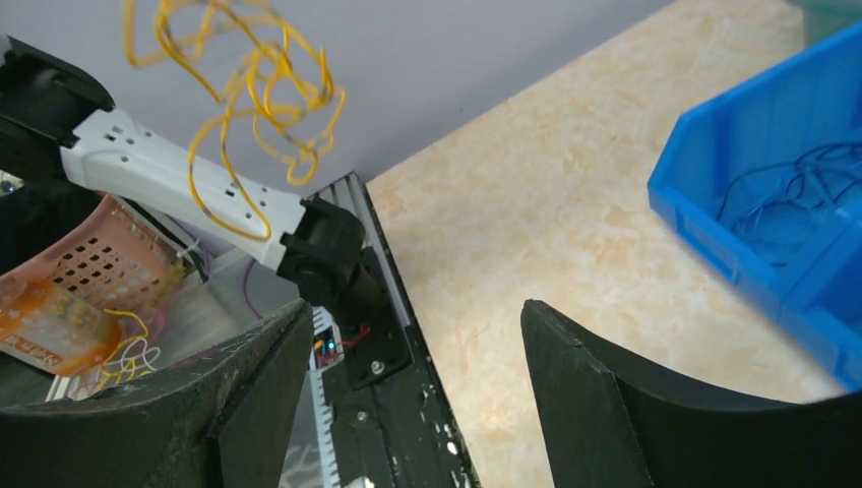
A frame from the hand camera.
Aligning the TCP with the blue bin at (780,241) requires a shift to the right.
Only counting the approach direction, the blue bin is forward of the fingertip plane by 16cm.
